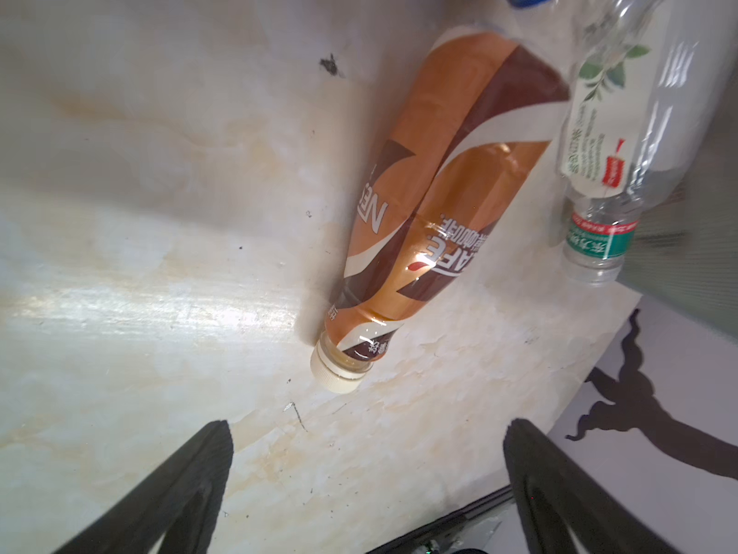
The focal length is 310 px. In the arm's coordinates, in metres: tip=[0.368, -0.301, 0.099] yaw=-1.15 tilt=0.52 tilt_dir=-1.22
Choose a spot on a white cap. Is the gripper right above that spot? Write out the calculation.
White cap: pixel (340, 382)
Spot straight below the gripper: (279, 294)
Gap right in the image ~ 0.019 m
Gap up in the image ~ -0.043 m
Image right, in the arm's axes = (cos(yaw), sin(yaw)) = (cos(-1.15), sin(-1.15)) = (0.408, -0.913)
Image up, in the arm's axes = (-sin(yaw), cos(yaw)) = (0.913, 0.408)
Move = gap right * image right + gap up * image up = 0.019 * (0.408, -0.913) + (-0.043) * (0.913, 0.408) = (-0.032, -0.035) m
Goal = tip + move = (0.368, -0.301) + (-0.032, -0.035) = (0.336, -0.336) m
Distance to move = sqrt((-0.032)**2 + (-0.035)**2) = 0.047 m
Lined up (within 0.02 m)? 0.047 >= 0.02, so no
